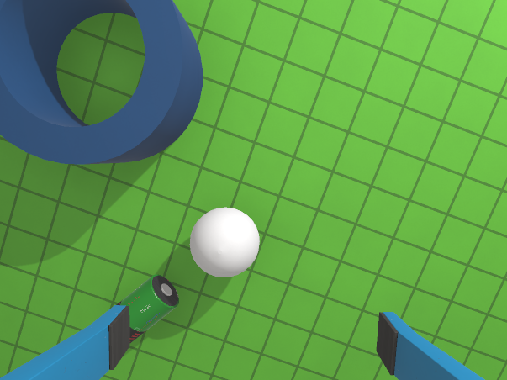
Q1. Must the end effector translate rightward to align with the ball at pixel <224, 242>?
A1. no

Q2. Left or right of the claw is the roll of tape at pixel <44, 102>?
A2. left

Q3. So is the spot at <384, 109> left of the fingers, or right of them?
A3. right

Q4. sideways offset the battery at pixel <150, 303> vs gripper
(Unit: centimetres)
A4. left 6.7

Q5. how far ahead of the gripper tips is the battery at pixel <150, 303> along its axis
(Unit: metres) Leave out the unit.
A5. 0.066

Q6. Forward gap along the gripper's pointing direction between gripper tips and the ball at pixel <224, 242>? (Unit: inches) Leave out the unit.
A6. 1.9

